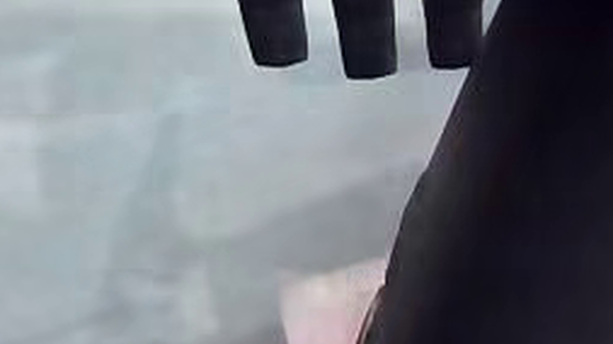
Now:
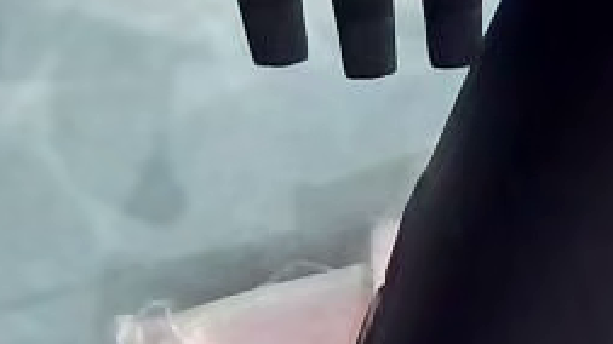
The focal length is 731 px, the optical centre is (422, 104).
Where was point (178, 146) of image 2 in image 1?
[76, 199]
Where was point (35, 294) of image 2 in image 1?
out of view
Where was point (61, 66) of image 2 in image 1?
out of view
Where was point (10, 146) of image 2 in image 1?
out of view
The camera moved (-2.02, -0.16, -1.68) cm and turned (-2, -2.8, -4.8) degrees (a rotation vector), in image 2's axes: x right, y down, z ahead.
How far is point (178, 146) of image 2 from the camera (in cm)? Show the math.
Same point in image 1: (76, 199)
Lens distortion: small
With the camera's turn undone = (76, 199) rotated by (2, 2.8, 4.8) degrees = (114, 144)
Shift in x = 114 − 178 = -64 px
Pixels from centre = 114 − 422 = -308 px
Depth = (focal length × move right − pixels from centre × move ahead) ÷ shift = (731 × (-2.02) − (-308) × (-1.68)) ÷ (-64) = (-1476.62 − 517.44) ÷ (-64) = -1994.06 ÷ (-64) = 31.2 cm
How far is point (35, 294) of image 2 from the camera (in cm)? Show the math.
Same point in image 1: out of view, so can't triangulate
Depth by eye ≈ 35.5 cm
